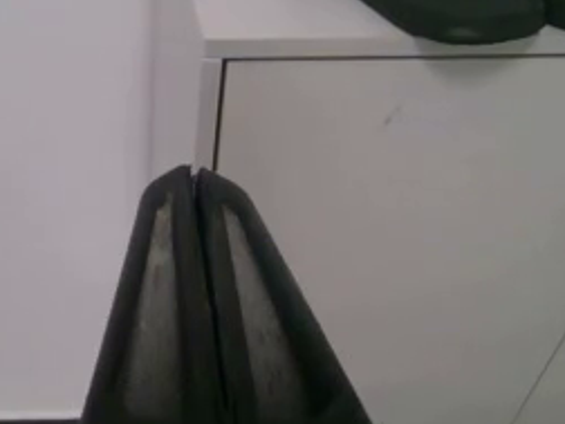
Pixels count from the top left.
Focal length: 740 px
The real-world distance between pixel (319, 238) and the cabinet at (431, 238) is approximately 6.4 centimetres.
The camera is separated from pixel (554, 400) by 55.0 centimetres.
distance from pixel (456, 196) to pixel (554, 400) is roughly 23.0 centimetres
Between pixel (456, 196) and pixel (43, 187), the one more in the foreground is pixel (456, 196).
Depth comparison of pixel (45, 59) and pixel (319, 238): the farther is pixel (45, 59).
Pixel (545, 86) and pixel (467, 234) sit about 9.0 centimetres from each other.
